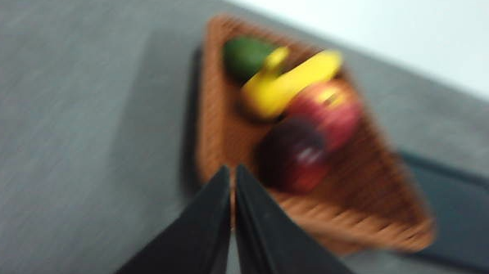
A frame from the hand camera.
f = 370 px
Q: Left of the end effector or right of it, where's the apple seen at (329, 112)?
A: right
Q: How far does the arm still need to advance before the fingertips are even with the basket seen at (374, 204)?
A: about 16.9cm
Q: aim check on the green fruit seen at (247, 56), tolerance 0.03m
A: no
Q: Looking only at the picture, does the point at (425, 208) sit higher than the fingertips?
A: no
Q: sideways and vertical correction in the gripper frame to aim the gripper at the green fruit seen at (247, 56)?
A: right: 1.6cm, then down: 4.7cm
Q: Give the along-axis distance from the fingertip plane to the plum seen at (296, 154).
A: about 15.4cm
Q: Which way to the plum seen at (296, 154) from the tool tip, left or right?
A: right
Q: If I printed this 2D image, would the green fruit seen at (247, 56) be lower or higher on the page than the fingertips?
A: higher
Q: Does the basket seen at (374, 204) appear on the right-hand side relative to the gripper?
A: yes
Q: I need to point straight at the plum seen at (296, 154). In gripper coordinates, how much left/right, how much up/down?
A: right: 5.0cm, then down: 8.3cm
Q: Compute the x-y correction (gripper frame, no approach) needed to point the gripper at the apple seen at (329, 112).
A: right: 9.1cm, then down: 7.6cm
